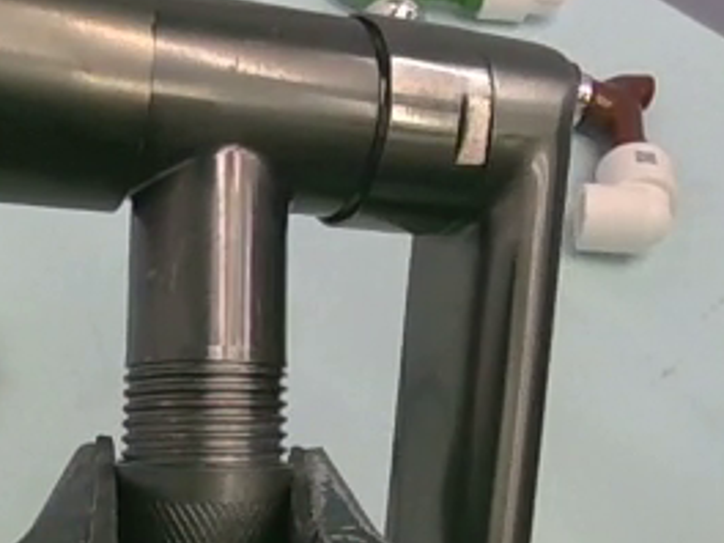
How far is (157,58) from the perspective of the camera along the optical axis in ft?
0.396

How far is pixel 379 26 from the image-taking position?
0.456 ft

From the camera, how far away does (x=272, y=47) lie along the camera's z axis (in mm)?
128

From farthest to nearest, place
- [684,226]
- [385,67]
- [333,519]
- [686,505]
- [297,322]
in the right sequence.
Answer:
[684,226]
[297,322]
[686,505]
[385,67]
[333,519]

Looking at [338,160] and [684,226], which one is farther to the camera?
[684,226]

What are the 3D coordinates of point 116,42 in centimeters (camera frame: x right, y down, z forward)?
(-2.7, -2.5, 11.9)

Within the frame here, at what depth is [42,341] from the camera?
458 millimetres

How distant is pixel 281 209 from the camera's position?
132mm

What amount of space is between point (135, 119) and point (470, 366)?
0.191 feet

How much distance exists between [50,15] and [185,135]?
0.065ft

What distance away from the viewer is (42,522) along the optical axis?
110mm

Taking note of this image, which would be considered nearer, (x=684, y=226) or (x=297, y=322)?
(x=297, y=322)

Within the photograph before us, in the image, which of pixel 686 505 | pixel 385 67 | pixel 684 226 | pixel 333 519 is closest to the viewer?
pixel 333 519

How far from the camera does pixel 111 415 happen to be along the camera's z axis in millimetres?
437

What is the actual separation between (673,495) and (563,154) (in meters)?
0.348

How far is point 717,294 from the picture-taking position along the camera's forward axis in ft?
1.829

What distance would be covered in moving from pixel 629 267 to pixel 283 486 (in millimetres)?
458

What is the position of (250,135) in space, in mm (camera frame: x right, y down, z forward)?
(-13, -16, 126)

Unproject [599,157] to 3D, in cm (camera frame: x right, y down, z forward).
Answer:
(12.9, -6.2, 61.8)

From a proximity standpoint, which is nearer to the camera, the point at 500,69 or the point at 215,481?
the point at 215,481

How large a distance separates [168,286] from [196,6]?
0.108ft

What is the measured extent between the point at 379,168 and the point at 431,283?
0.028m

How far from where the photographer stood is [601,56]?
0.698 meters
